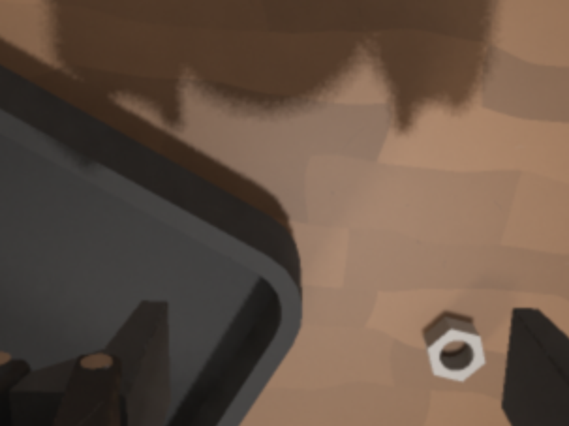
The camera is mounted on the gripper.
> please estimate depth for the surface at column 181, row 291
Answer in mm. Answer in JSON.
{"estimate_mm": 252}
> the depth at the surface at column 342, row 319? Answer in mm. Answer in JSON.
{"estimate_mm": 259}
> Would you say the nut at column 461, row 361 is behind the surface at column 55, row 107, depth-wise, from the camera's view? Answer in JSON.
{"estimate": true}
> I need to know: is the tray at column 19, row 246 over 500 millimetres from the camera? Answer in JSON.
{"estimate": false}
